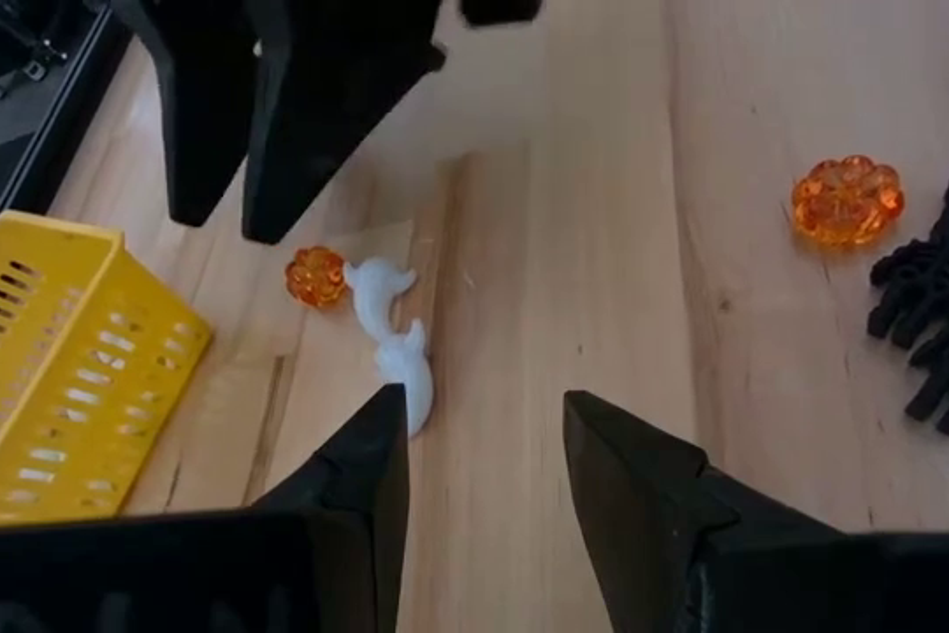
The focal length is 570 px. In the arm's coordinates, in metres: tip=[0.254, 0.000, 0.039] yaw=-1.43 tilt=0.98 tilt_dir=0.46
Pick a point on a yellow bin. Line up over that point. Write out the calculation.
Yellow bin: at (58, 343)
Going straight down, the gripper lands at: (582, 483)
Offset right in the picture ≈ -0.148 m
Offset up in the picture ≈ 0.047 m
Picture right, in the arm's axes = (cos(yaw), sin(yaw)) = (cos(-1.43), sin(-1.43)) = (0.140, -0.990)
Picture up, in the arm's axes = (-sin(yaw), cos(yaw)) = (0.990, 0.140)
Move = offset right · picture right + offset up · picture up = -0.148 · (0.140, -0.990) + 0.047 · (0.990, 0.140) = (0.026, 0.153) m
Goal = tip + move = (0.254, 0.000) + (0.026, 0.153) = (0.280, 0.153) m
Length of the move = √(0.026² + 0.153²) = 0.155 m
Lined up before the move (within 0.02 m)? 0.155 ≥ 0.02, so no
